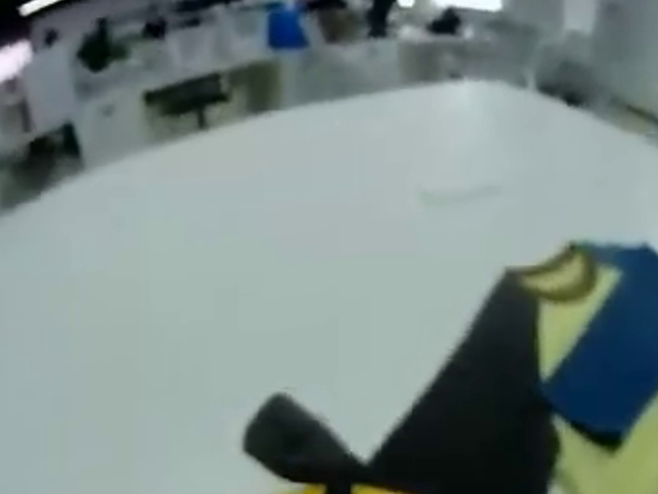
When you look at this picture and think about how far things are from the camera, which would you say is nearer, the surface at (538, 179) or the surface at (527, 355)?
surface at (527, 355)

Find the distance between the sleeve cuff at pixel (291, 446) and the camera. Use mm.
124

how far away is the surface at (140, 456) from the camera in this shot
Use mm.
272

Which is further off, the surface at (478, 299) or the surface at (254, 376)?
surface at (478, 299)

